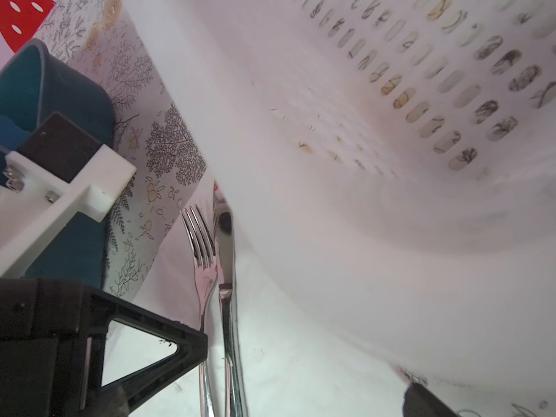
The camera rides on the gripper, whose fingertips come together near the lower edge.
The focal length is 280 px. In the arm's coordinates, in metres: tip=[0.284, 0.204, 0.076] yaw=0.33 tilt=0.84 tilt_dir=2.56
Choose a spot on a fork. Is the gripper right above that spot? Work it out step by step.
Fork: at (203, 301)
Spot straight below the gripper: (331, 362)
Gap right in the picture ≈ -0.089 m
Gap up in the picture ≈ 0.027 m
Picture right, in the arm's axes = (cos(yaw), sin(yaw)) = (cos(0.33), sin(0.33)) = (0.946, 0.324)
Picture up, in the arm's axes = (-sin(yaw), cos(yaw)) = (-0.324, 0.946)
Move = gap right × picture right + gap up × picture up = -0.089 × (0.946, 0.324) + 0.027 × (-0.324, 0.946) = (-0.093, -0.003) m
Goal = tip + move = (0.284, 0.204) + (-0.093, -0.003) = (0.191, 0.201) m
Length of the move = √((-0.093)² + (-0.003)²) = 0.093 m
Lined up (within 0.02 m)? 0.093 ≥ 0.02, so no
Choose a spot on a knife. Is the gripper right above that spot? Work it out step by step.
Knife: at (232, 344)
Spot straight below the gripper: (331, 362)
Gap right in the picture ≈ -0.063 m
Gap up in the picture ≈ 0.002 m
Picture right, in the arm's axes = (cos(yaw), sin(yaw)) = (cos(0.33), sin(0.33)) = (0.946, 0.324)
Picture up, in the arm's axes = (-sin(yaw), cos(yaw)) = (-0.324, 0.946)
Move = gap right × picture right + gap up × picture up = -0.063 × (0.946, 0.324) + 0.002 × (-0.324, 0.946) = (-0.060, -0.019) m
Goal = tip + move = (0.284, 0.204) + (-0.060, -0.019) = (0.224, 0.185) m
Length of the move = √((-0.060)² + (-0.019)²) = 0.063 m
Lined up (within 0.02 m)? 0.063 ≥ 0.02, so no
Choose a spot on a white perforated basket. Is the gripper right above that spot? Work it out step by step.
White perforated basket: at (435, 126)
Spot straight below the gripper: (331, 362)
Gap right in the picture ≈ 0.056 m
Gap up in the picture ≈ 0.101 m
Picture right, in the arm's axes = (cos(yaw), sin(yaw)) = (cos(0.33), sin(0.33)) = (0.946, 0.324)
Picture up, in the arm's axes = (-sin(yaw), cos(yaw)) = (-0.324, 0.946)
Move = gap right × picture right + gap up × picture up = 0.056 × (0.946, 0.324) + 0.101 × (-0.324, 0.946) = (0.020, 0.114) m
Goal = tip + move = (0.284, 0.204) + (0.020, 0.114) = (0.304, 0.318) m
Length of the move = √(0.020² + 0.114²) = 0.116 m
Lined up (within 0.02 m)? 0.116 ≥ 0.02, so no
